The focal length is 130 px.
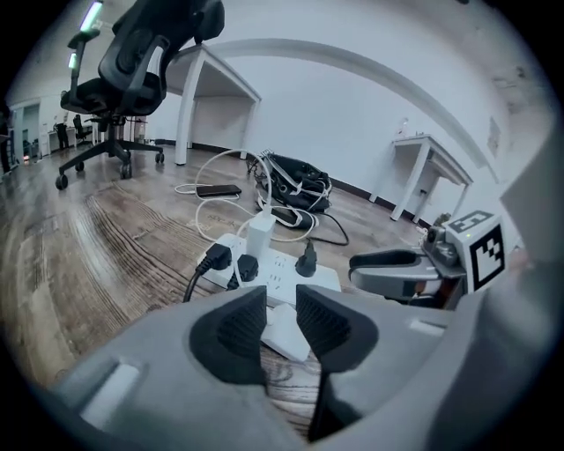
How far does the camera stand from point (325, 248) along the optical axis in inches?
13.26

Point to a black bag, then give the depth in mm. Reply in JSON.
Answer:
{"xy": [295, 185], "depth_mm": 493}

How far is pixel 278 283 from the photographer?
179 mm

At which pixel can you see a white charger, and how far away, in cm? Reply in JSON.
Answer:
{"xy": [260, 233], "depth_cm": 17.9}

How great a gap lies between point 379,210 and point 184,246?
4.781 feet

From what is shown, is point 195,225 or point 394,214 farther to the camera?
point 394,214

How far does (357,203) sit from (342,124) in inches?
34.81

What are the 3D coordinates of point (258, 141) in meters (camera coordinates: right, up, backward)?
(-0.273, 0.962, -1.427)

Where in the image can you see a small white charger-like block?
[286, 333]

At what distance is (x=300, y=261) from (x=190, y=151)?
1.902 metres

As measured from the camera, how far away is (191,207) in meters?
0.336

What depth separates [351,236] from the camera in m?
0.445

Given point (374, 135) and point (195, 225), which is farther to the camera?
point (374, 135)

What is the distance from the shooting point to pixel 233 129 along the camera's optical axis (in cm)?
140.6

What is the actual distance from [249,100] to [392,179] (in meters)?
1.900

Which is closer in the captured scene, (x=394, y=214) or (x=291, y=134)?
(x=394, y=214)

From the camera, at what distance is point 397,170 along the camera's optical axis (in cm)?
119.0

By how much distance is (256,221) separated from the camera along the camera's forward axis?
0.189m

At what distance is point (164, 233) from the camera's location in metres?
0.225

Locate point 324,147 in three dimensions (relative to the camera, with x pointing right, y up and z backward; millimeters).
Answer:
(468, 819, -1308)

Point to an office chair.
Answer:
[142,62]
